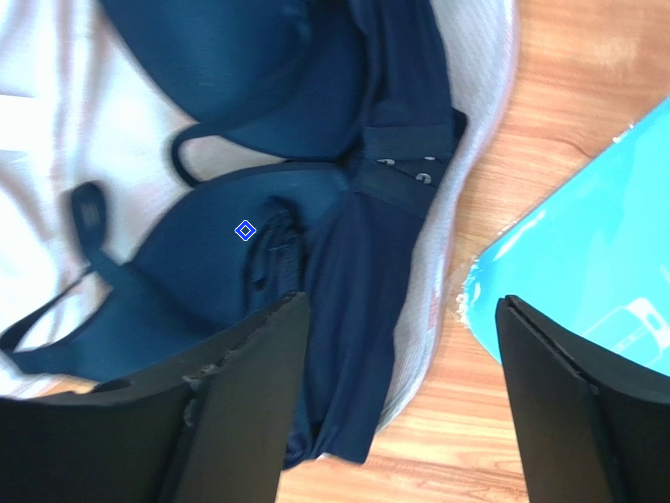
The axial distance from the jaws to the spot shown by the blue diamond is 52 mm.
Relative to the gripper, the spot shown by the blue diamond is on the left.
